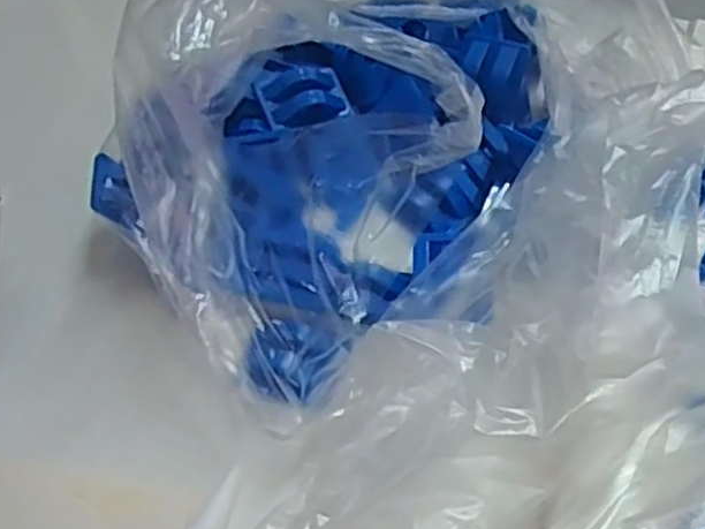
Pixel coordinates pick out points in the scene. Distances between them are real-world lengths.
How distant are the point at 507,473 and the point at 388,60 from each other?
0.522ft

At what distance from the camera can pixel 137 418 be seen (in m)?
0.344

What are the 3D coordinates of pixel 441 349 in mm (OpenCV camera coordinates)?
(33, 31, 275)

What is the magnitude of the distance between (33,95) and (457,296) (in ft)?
1.460

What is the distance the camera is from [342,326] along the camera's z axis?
0.296 m

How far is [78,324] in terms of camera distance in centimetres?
37.3

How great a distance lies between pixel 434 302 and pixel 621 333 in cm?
9.0

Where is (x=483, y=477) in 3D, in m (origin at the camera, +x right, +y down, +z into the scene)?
(0.049, 0.079, 0.284)

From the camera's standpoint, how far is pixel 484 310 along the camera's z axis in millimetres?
323

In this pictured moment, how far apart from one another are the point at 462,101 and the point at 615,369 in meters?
0.107

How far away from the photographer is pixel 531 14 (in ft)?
1.277

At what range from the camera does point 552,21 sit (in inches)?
15.37

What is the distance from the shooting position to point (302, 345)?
0.991ft

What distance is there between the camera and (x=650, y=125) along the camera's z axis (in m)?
0.260

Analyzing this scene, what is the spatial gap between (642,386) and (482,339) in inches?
2.78

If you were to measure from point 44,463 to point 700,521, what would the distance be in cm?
25.3

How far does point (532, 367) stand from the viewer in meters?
0.265

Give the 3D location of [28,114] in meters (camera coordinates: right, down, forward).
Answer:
(-0.241, -0.113, 0.633)
